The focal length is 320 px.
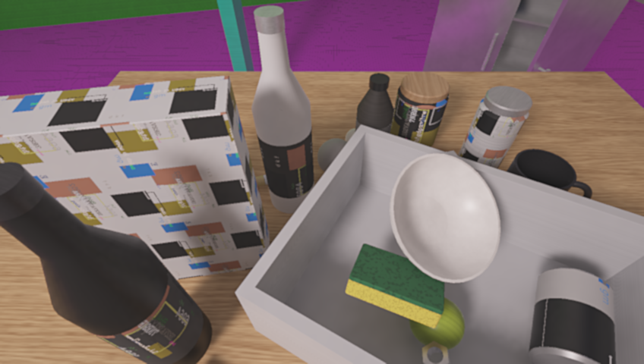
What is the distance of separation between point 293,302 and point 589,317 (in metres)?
0.34

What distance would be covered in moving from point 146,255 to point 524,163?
1.761 ft

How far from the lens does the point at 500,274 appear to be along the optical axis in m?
0.45

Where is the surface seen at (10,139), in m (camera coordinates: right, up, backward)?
(-0.244, 0.033, -0.250)

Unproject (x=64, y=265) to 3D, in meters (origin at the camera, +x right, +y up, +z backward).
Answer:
(-0.174, -0.057, -0.216)

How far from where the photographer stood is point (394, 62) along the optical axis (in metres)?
2.23

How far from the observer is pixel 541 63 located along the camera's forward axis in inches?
38.34

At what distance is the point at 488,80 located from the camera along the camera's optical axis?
0.79 m

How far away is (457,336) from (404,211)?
0.488 ft

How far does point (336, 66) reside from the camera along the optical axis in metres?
2.21

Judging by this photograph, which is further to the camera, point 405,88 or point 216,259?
point 405,88

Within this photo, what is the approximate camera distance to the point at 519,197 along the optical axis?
1.377 feet

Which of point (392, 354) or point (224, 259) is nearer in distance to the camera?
point (392, 354)

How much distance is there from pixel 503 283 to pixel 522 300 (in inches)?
1.12

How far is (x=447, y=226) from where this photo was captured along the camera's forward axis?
16.25 inches

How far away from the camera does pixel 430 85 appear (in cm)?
54.8

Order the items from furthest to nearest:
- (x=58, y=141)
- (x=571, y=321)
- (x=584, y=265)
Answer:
(x=584, y=265) → (x=571, y=321) → (x=58, y=141)
